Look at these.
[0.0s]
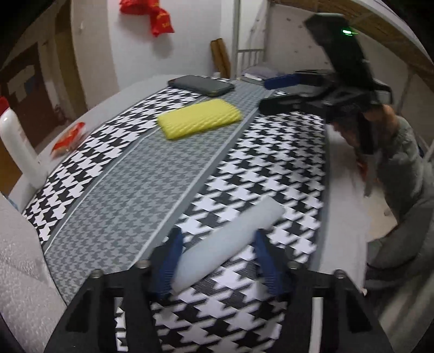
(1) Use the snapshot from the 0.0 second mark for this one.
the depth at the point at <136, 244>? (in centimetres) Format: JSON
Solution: {"value_cm": 12.1}
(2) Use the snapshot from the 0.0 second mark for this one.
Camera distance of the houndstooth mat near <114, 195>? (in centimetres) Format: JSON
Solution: {"value_cm": 14.9}
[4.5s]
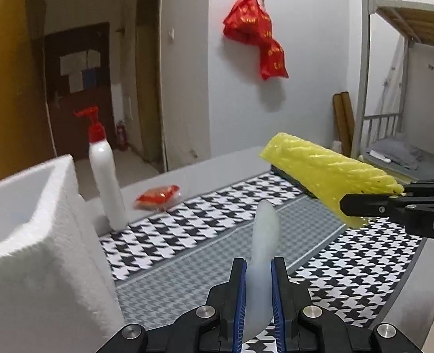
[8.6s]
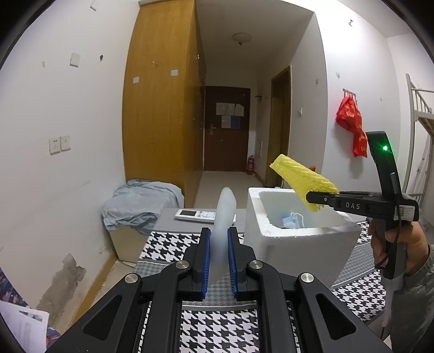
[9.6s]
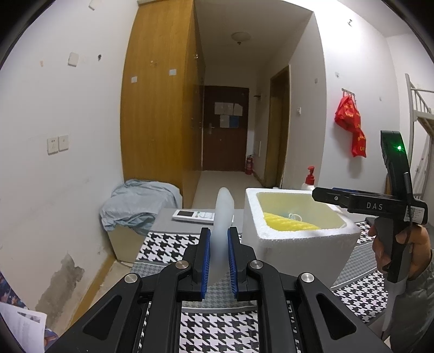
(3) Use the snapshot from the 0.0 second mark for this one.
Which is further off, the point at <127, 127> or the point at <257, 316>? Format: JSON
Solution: {"value": "point at <127, 127>"}
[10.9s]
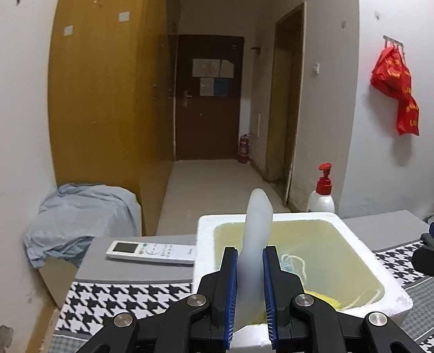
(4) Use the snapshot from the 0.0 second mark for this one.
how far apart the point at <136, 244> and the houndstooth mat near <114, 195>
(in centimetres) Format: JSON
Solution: {"value_cm": 6.3}
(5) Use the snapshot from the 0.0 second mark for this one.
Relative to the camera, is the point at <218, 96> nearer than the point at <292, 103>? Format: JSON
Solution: {"value": false}
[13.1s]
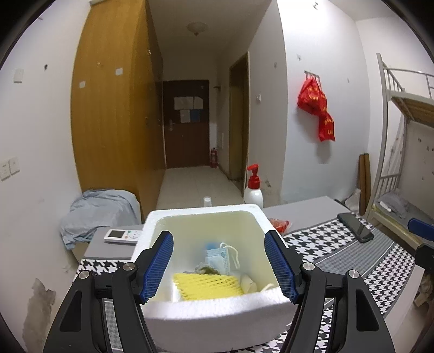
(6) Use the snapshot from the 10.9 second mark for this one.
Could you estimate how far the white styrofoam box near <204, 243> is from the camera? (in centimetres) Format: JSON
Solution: {"value_cm": 23.1}
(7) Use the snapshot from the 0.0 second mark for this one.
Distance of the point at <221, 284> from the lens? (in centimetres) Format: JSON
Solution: {"value_cm": 10.5}
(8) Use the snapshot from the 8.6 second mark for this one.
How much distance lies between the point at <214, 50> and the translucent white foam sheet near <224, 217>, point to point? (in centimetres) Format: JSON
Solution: {"value_cm": 340.7}
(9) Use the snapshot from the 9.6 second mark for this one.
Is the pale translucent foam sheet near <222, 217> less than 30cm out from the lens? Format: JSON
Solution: {"value": true}
